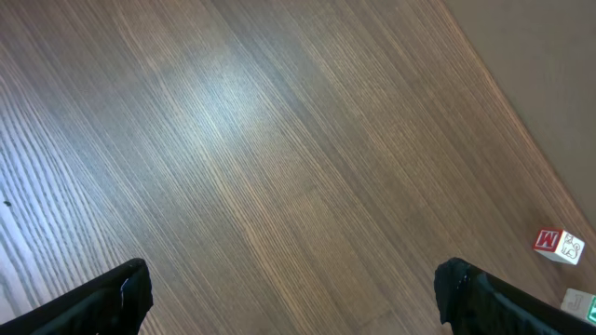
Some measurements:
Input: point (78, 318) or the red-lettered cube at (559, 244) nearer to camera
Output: point (78, 318)
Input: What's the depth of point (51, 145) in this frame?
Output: 32.6 centimetres
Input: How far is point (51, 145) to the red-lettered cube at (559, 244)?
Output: 58.3 centimetres
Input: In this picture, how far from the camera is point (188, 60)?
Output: 35.6 centimetres
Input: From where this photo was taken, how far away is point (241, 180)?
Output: 34.5 centimetres
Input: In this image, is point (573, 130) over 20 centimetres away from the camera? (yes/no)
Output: yes
